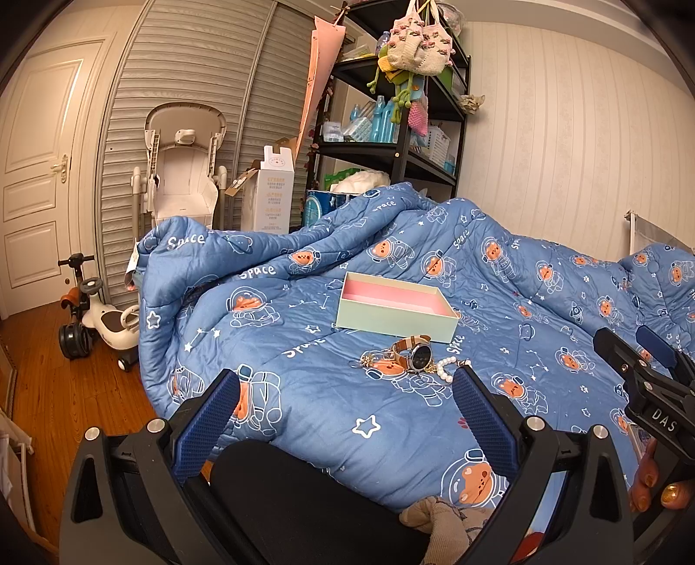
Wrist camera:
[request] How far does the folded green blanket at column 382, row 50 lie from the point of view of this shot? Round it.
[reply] I can't find the folded green blanket in this picture.
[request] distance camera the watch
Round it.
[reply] 34 centimeters from the camera.
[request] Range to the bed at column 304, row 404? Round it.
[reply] The bed at column 304, row 404 sits about 26 centimeters away.
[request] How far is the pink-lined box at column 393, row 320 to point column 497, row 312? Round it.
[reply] Approximately 36 centimeters.
